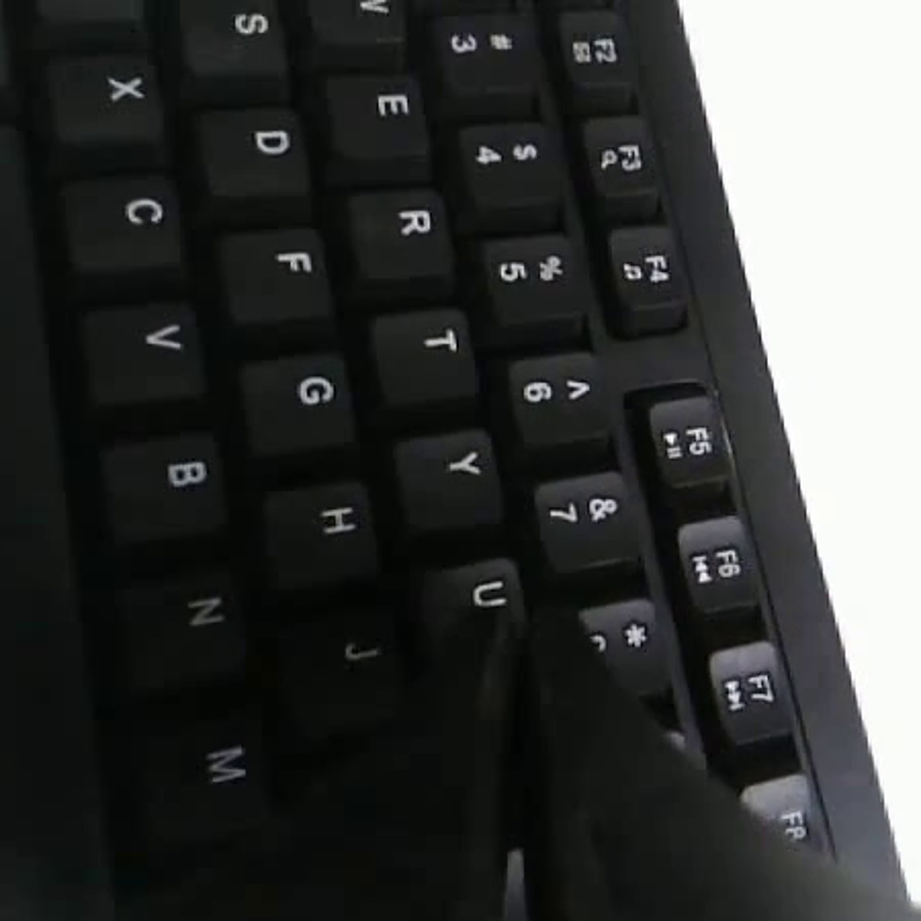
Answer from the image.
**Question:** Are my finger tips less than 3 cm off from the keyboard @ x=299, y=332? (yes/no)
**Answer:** no

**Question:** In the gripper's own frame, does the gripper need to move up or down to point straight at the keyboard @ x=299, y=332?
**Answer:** up

